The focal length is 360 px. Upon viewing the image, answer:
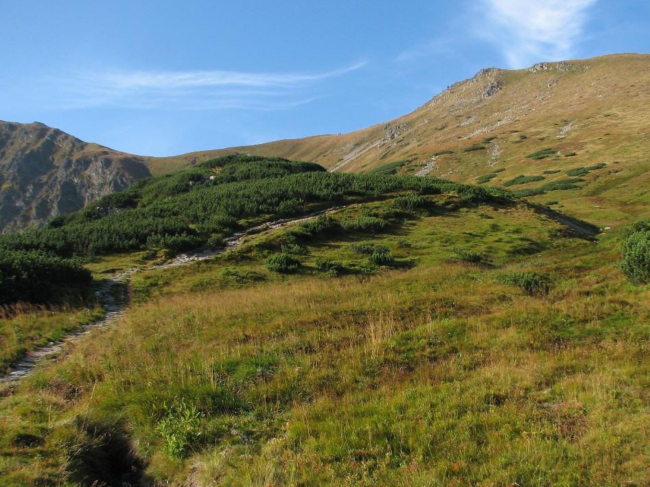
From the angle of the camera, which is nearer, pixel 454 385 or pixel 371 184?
pixel 454 385

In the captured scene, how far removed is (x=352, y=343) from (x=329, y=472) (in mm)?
4676

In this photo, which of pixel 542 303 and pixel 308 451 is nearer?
pixel 308 451

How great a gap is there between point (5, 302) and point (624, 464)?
18552 mm

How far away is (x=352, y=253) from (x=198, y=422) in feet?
71.3

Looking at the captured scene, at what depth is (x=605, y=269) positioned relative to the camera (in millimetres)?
16854

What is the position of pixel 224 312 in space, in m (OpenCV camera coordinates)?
(-3.62, 2.49, 13.01)

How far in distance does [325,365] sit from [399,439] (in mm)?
2963

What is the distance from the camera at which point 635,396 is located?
576cm

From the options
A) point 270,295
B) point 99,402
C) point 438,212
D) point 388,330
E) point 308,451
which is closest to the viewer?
point 308,451

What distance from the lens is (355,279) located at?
2088cm

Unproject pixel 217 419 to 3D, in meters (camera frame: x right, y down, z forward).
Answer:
(-1.86, 3.04, 6.22)

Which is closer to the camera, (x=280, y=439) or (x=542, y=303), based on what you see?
(x=280, y=439)

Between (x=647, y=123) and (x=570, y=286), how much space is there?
92354 mm

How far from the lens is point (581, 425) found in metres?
5.29

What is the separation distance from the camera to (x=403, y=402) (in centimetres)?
630

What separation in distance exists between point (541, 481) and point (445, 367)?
11.0 ft

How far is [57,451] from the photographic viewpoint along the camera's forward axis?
5370 millimetres

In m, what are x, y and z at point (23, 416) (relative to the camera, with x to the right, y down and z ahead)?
(-5.25, 3.01, 6.21)

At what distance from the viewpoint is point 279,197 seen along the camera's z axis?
3823cm

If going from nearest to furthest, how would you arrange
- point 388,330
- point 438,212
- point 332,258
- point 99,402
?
point 99,402, point 388,330, point 332,258, point 438,212

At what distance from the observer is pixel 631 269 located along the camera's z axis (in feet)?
43.4

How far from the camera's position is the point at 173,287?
19814mm
